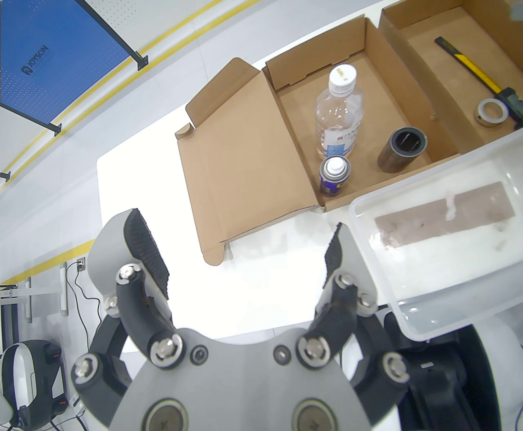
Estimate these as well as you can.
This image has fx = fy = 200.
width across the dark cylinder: 1.9in
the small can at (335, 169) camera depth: 11.0in
